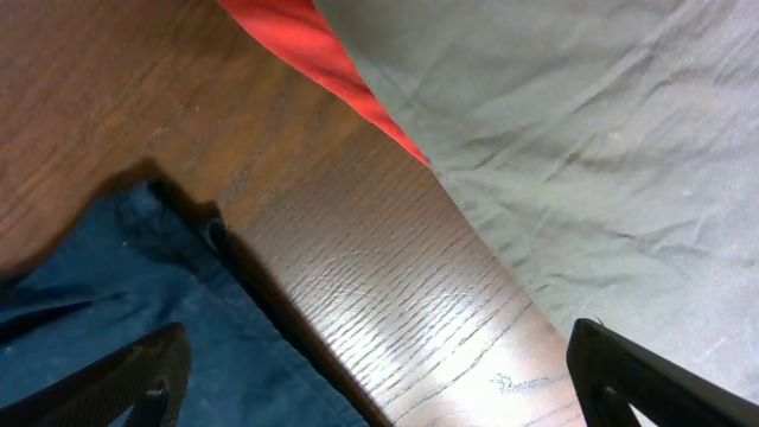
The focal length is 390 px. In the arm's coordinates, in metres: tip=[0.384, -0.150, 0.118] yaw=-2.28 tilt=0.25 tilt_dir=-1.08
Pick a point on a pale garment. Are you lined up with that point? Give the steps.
Pale garment: pixel (594, 154)
Where the gripper would land: (356, 230)
Offset right in the image ≈ 0.125 m
Offset up in the image ≈ 0.044 m
Image right, in the arm's axes = (cos(yaw), sin(yaw)) = (cos(-2.28), sin(-2.28)) = (-0.651, -0.759)
Image up, in the arm's axes = (-sin(yaw), cos(yaw)) = (0.759, -0.651)
Move = offset right × image right + offset up × image up = 0.125 × (-0.651, -0.759) + 0.044 × (0.759, -0.651) = (-0.048, -0.124) m
New position = tip + move = (0.384, -0.150) + (-0.048, -0.124) = (0.336, -0.274) m
Distance to move = √((-0.048)² + (-0.124)²) = 0.133 m
Lined up (within 0.02 m)? 0.133 ≥ 0.02, so no
